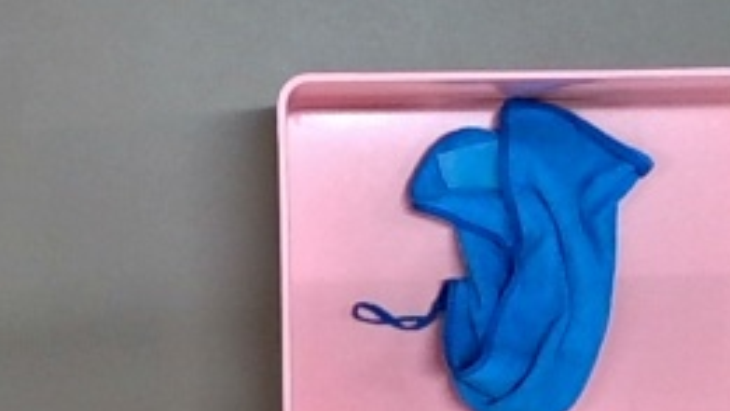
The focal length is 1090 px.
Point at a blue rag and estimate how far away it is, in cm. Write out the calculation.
Position in the image: (532, 188)
Endpoints: (453, 382), (572, 117)
Apparent size = sqrt((572 - 453)**2 + (382 - 117)**2) = 290 px
Physical size ~ 16.5 cm
Distance = focal length * physical size / apparent size = 1090 * 16.5 / 290 = 62.0 cm
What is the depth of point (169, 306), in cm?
63.5
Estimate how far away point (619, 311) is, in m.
0.637
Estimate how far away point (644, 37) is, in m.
0.614
